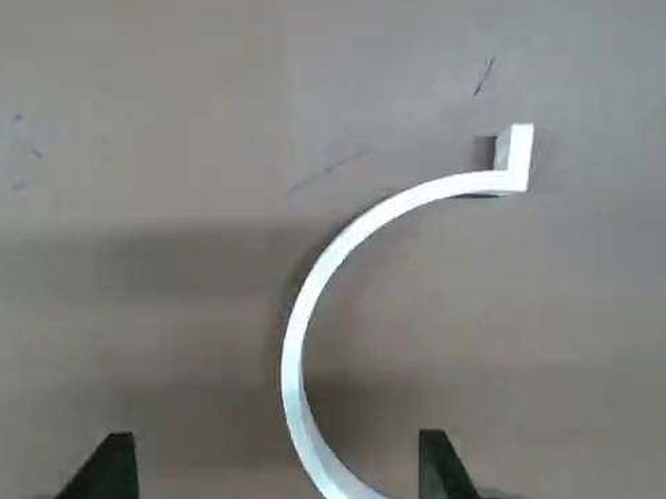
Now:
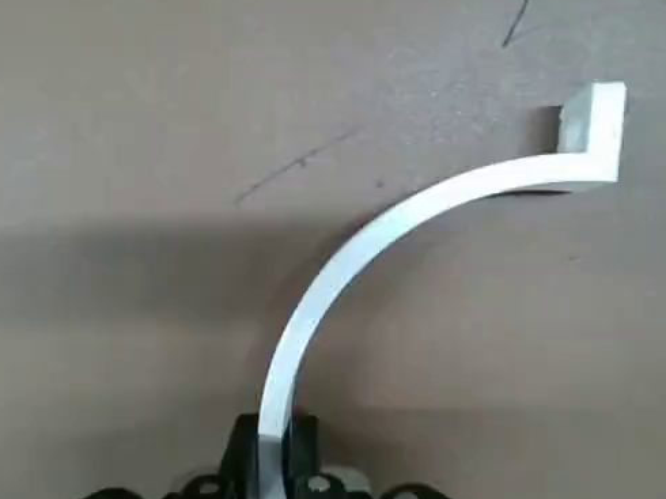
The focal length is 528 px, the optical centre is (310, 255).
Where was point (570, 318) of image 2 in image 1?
[511, 286]
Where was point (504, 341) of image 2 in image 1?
[465, 302]
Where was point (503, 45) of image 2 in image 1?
[474, 95]
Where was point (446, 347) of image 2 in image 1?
[425, 305]
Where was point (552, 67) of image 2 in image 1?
[503, 111]
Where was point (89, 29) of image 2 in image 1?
[176, 71]
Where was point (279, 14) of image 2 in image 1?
[314, 67]
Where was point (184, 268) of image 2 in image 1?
[239, 245]
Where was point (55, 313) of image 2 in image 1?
[141, 275]
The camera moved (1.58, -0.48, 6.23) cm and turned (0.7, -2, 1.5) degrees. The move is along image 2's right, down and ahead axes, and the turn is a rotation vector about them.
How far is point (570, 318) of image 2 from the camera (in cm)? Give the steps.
In image 1: (511, 286)
Lens distortion: small
Corrected for the turn = (511, 286) rotated by (-0.7, 2, -1.5) degrees = (533, 287)
Disparity in x = 533 - 570 = -37 px
Pixels from centre = 533 - 310 = 223 px
Depth = (focal length * move right - pixels from centre * move ahead) / disparity = (528 * 1.58 - 223 * 6.23) / (-37) = (834.24 - 1389.29) / (-37) = -555.05 / (-37) = 15.0 cm
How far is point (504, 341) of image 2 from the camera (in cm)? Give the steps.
In image 1: (465, 302)
Lens distortion: small
Corrected for the turn = (465, 302) rotated by (-0.7, 2, -1.5) degrees = (487, 305)
Disparity in y = 305 - 341 = -36 px
Pixels from centre = 305 - 255 = 50 px
Depth = (focal length * move down - pixels from centre * move ahead) / disparity = (528 * (-0.48) - 50 * 6.23) / (-36) = (-253.44 - 311.5) / (-36) = -564.94 / (-36) = 15.7 cm
